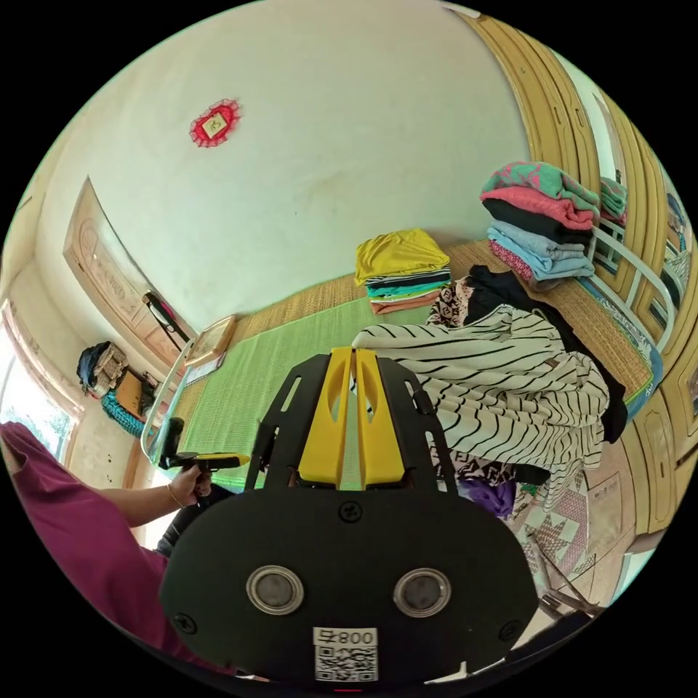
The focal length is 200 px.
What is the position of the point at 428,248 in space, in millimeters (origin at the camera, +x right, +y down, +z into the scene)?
(285, -371, 635)

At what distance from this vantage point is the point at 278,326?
0.952m

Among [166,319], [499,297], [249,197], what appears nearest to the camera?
[499,297]

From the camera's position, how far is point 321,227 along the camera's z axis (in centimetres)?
85.5

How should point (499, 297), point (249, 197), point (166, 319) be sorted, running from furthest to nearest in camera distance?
point (166, 319)
point (249, 197)
point (499, 297)

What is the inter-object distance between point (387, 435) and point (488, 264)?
3.031 feet

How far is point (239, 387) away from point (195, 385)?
1.400 feet

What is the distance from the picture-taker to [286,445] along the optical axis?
2.61 inches

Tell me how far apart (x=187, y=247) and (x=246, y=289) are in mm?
448

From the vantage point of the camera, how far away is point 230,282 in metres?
1.035

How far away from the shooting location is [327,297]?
95.0 centimetres

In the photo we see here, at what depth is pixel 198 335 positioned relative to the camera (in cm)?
121.1

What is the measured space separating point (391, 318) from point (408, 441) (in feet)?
2.153

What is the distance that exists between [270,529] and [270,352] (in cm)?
86.9

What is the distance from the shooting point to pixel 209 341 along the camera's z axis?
1073 mm

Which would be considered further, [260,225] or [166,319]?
[166,319]

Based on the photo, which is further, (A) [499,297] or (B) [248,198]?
(B) [248,198]

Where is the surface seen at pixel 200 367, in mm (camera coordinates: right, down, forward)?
(-872, 84, 1014)

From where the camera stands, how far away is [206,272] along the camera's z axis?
0.970 m

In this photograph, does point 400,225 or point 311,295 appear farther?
point 311,295

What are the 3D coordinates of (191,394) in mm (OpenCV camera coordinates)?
(-858, 225, 908)

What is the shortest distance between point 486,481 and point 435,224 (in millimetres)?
1038

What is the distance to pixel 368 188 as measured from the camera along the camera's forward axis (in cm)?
72.6
